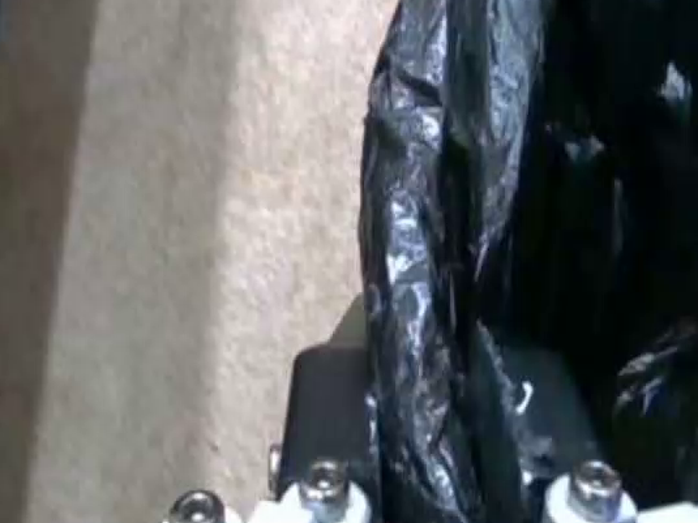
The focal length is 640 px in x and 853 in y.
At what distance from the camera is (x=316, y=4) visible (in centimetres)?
49.0

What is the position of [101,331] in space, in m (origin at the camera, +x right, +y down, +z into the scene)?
(-0.172, 0.037, 0.446)

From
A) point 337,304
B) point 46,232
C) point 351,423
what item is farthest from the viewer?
point 46,232

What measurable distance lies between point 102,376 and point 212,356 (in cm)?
8.1

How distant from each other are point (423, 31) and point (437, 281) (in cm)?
3.9

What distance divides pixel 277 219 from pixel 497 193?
13.12 inches

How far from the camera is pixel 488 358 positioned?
0.109 meters

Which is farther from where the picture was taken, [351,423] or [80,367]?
[80,367]

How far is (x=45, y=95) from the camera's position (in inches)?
20.94

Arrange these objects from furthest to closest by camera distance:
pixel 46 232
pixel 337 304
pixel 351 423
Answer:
pixel 46 232 → pixel 337 304 → pixel 351 423

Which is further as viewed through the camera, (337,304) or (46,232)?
(46,232)

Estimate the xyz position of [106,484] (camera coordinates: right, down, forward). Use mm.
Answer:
(-156, 108, 404)

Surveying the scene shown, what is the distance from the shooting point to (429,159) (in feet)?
0.385

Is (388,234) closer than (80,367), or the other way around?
(388,234)

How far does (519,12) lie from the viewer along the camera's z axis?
0.122 meters

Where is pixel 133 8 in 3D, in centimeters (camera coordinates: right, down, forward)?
(-17.6, -15.4, 54.3)

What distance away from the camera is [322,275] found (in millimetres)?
412

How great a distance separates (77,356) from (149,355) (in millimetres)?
57

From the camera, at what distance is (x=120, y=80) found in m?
0.520

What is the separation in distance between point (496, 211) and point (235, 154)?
373 mm

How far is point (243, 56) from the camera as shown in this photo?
493 mm

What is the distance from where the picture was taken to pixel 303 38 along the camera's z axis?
483mm

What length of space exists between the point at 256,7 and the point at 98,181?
0.511 ft
